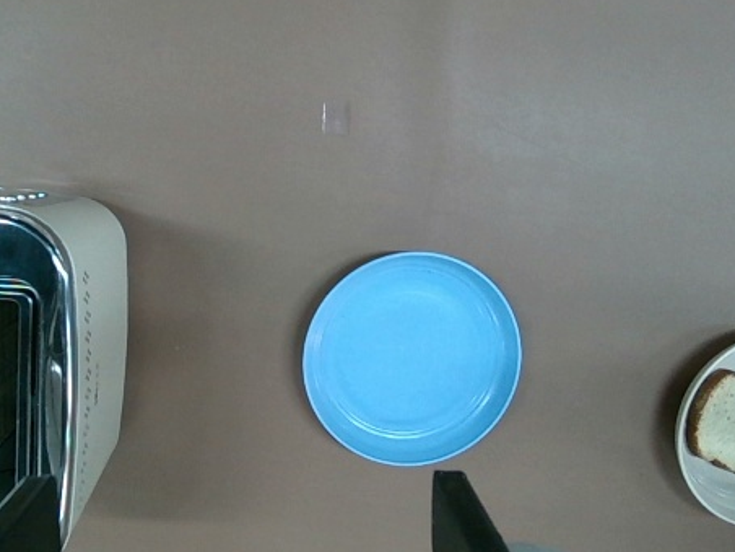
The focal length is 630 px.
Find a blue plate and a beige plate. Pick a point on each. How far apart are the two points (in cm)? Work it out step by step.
Blue plate: pixel (413, 357), depth ≈ 58.1 cm
Beige plate: pixel (727, 492), depth ≈ 61.1 cm
Difference across the image ≈ 34.4 cm
Depth difference = 61.1 - 58.1 = 3.0 cm
Total distance = sqrt(difference across the image^2 + depth difference^2) = sqrt(34.4^2 + 3.0^2) = 34.5 cm
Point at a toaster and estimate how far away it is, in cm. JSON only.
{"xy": [72, 354], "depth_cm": 39.0}
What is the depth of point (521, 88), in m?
0.562
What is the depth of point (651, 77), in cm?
56.8
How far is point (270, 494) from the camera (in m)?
0.598
